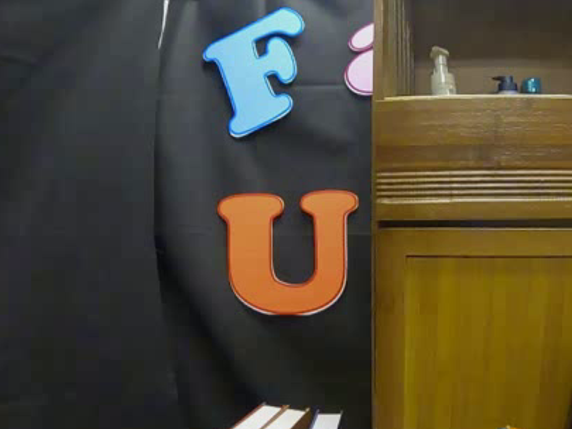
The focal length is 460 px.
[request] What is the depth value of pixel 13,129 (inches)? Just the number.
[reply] 27.4
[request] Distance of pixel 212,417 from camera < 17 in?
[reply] Nope
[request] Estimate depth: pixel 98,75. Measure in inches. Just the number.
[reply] 33.6
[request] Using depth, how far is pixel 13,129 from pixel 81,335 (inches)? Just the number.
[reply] 17.5
